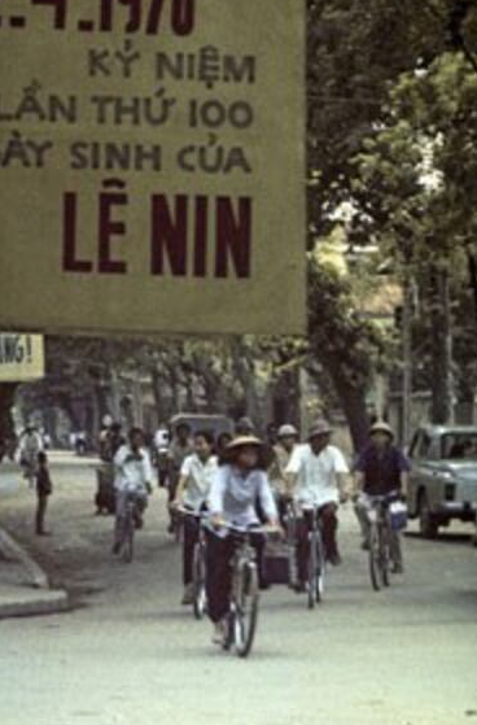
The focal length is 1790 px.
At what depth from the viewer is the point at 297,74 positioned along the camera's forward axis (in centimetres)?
530

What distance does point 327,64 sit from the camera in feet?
76.2

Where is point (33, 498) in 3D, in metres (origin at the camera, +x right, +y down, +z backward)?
(-4.94, 3.27, -43.13)

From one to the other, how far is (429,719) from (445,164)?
1180 centimetres

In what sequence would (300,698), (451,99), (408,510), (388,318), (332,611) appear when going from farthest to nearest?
(388,318) > (408,510) > (451,99) > (332,611) > (300,698)

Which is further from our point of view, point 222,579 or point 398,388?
point 398,388

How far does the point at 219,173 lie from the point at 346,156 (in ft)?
64.7

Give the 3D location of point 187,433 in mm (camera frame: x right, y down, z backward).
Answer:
(-824, 1147, -28879)

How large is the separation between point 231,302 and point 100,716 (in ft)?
17.9

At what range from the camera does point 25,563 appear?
22381mm

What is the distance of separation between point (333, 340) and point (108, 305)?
123 ft

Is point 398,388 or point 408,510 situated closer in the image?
point 408,510

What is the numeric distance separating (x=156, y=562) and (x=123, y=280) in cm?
1902

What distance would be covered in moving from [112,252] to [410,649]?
9039 millimetres

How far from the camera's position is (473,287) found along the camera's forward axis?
3553 centimetres

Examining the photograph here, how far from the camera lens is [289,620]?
16.3 meters

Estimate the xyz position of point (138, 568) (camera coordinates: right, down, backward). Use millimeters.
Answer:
(-1289, 2644, -23024)

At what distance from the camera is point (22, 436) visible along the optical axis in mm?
54969

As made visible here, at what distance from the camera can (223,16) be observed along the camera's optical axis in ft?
17.4

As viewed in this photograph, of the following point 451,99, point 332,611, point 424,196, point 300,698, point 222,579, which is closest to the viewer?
point 300,698

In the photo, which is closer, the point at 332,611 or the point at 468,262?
the point at 332,611

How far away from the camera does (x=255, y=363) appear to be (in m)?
67.8

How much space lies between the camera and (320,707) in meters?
10.6
